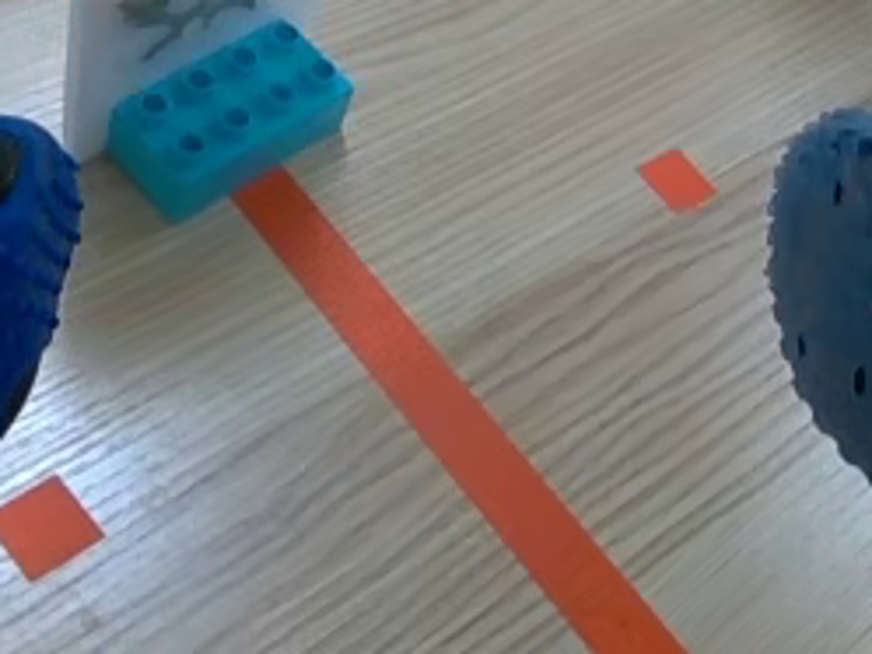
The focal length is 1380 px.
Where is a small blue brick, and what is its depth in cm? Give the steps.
Pixel: (253, 103)
Opposite edges: (130, 173), (328, 60)
Size in the image = √((328 - 130)² + (173 - 60)²) = 228 px
Physical size ≈ 6.7 cm
Distance from the camera = focal length × physical size / size in the image = 1380 × 6.7 / 228 = 40.6 cm
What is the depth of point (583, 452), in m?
0.36
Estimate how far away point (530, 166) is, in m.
0.42
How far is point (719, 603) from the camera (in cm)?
33.7
